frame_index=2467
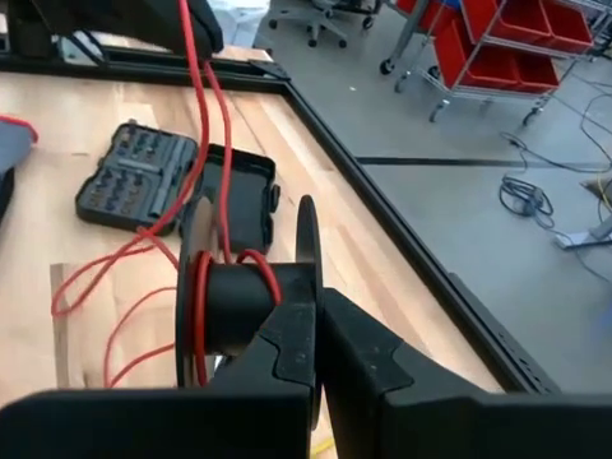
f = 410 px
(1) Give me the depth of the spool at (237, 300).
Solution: 0.11 m
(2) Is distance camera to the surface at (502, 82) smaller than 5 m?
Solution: yes
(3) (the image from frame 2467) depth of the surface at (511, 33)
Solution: 2.77 m
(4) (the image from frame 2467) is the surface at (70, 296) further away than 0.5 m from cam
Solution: no
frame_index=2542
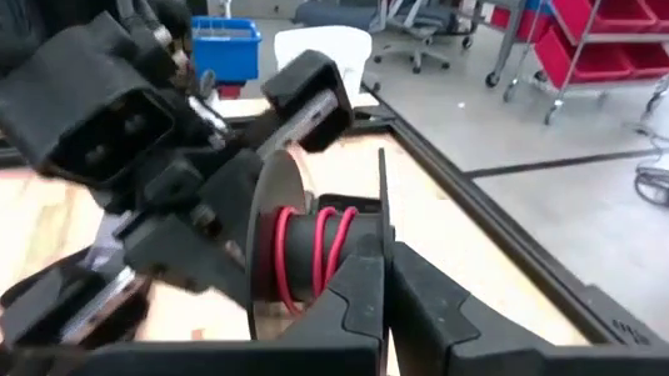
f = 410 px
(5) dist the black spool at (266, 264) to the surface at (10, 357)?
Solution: 0.32 m
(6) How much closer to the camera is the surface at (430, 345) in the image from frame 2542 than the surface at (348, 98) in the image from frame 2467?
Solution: 2.74 m
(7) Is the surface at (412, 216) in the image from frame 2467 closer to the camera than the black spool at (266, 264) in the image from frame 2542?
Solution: no
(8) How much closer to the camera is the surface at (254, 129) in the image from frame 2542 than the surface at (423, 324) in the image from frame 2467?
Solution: 0.22 m
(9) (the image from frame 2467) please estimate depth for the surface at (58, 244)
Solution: 0.34 m
